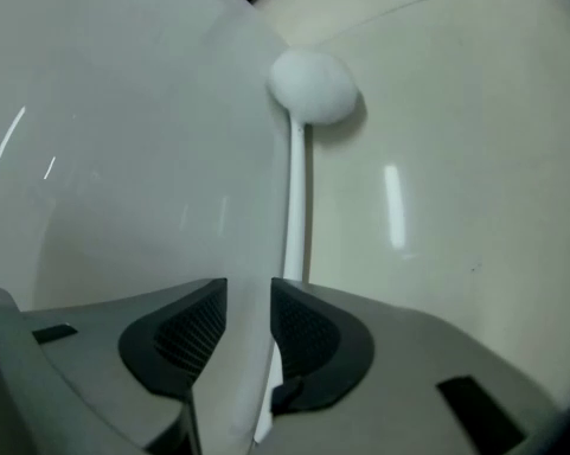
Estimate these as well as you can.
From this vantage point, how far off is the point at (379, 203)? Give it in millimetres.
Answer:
About 169 millimetres from the camera.
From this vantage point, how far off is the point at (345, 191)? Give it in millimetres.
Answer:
About 192 millimetres from the camera.
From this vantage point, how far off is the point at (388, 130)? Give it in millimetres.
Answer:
About 169 millimetres from the camera.
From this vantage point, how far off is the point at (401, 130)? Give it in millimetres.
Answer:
About 160 millimetres from the camera.
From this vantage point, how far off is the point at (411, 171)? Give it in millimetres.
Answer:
About 153 millimetres from the camera.
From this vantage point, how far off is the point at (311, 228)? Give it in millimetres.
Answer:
About 211 millimetres from the camera.
